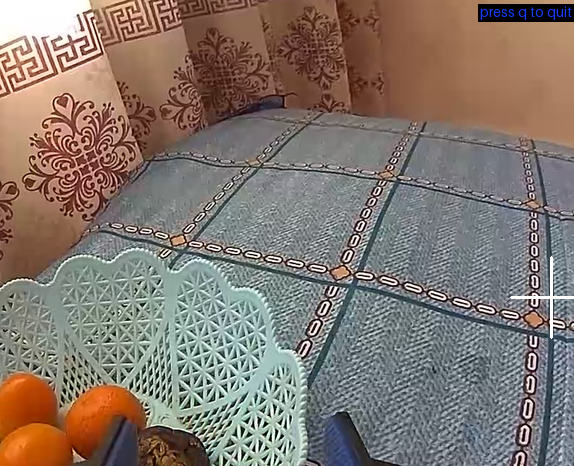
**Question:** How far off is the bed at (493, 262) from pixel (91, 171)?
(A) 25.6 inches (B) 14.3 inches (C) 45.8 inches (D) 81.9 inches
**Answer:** B

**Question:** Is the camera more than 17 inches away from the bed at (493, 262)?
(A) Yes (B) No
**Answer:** B

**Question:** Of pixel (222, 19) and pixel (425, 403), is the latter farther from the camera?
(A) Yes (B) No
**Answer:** B

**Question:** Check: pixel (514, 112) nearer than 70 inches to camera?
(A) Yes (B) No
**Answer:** A

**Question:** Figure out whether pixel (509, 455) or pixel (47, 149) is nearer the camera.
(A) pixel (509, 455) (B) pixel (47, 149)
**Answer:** A

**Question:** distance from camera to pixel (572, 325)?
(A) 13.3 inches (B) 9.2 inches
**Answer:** B

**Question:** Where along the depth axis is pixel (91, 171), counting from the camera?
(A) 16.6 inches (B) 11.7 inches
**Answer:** A

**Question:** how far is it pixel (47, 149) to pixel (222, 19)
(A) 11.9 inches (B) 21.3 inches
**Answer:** A

